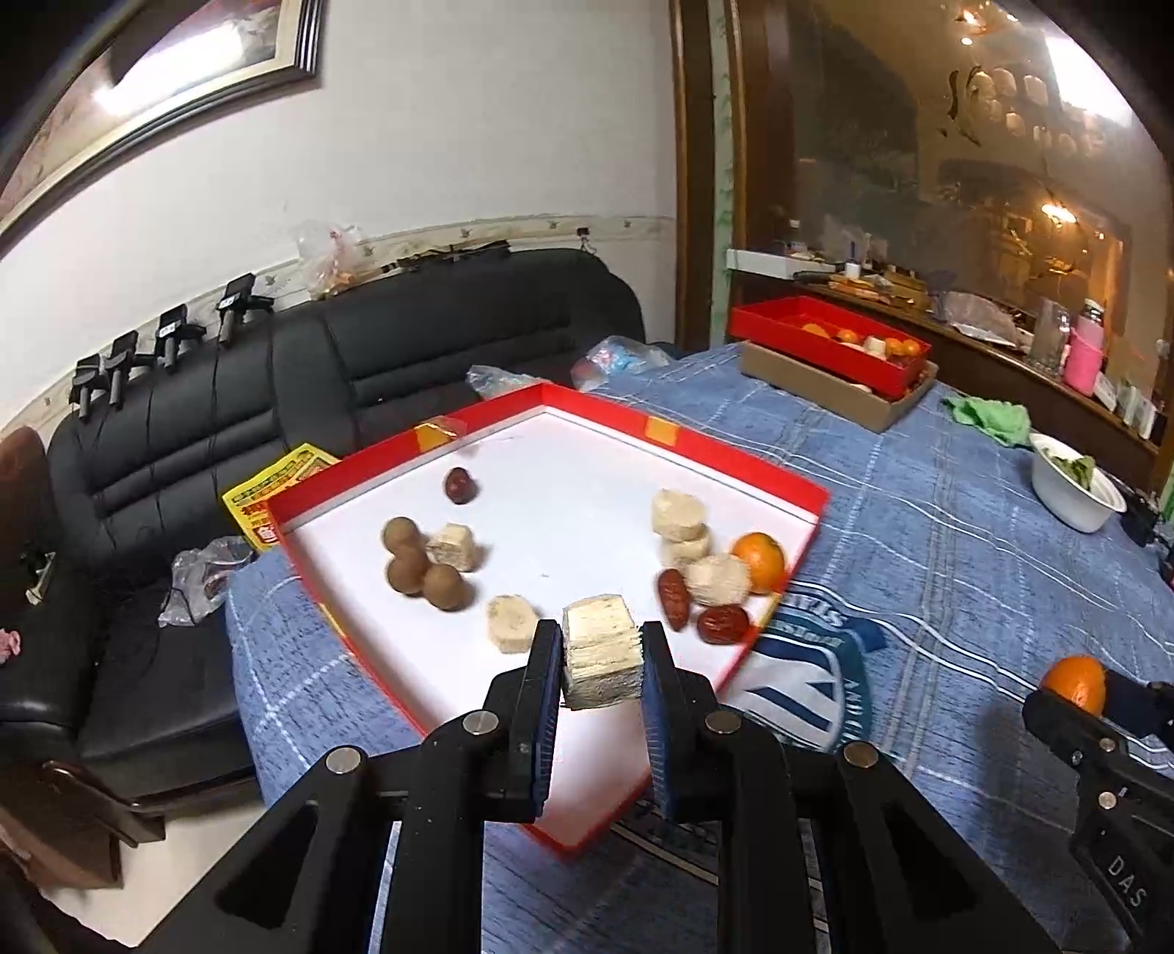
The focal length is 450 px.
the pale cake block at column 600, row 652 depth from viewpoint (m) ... 0.102
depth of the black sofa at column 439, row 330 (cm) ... 102.0
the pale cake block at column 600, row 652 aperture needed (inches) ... 0.7
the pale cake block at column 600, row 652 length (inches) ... 1.1
